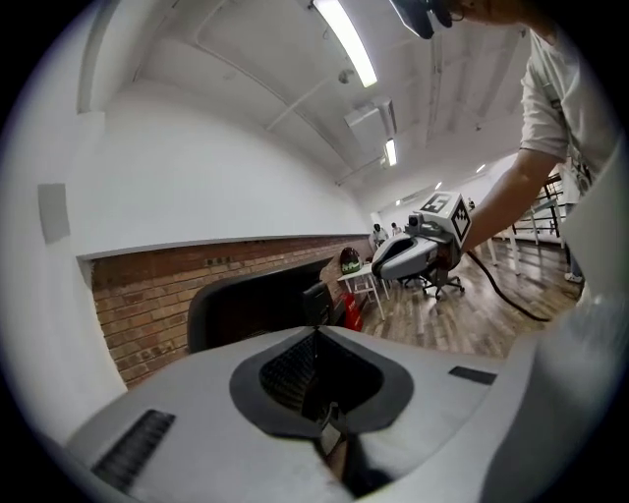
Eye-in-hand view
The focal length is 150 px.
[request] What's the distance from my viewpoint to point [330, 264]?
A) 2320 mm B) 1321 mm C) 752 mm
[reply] A)
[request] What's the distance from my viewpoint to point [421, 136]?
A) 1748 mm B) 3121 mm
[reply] B)
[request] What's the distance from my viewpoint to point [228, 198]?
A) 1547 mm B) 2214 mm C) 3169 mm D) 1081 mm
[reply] D)
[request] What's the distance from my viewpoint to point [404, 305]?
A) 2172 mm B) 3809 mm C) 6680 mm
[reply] A)
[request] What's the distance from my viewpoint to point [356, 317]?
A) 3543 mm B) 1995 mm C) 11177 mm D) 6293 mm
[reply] B)
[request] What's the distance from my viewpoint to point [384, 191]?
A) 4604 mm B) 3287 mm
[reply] A)
